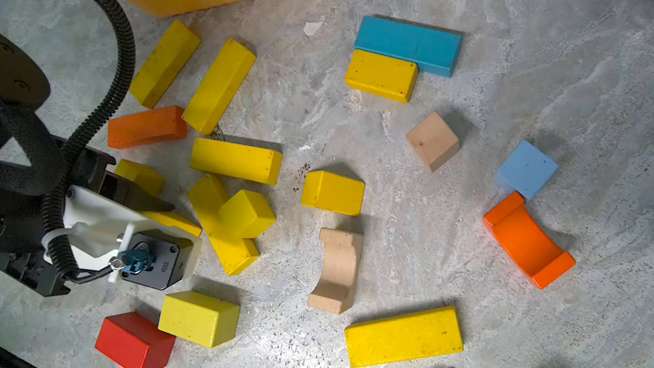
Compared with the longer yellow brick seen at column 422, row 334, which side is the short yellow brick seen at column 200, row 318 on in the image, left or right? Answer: Left.
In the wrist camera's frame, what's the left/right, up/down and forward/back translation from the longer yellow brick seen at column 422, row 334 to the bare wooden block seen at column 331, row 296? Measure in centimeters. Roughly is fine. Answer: 7 centimetres left, 3 centimetres up, 1 centimetre forward.
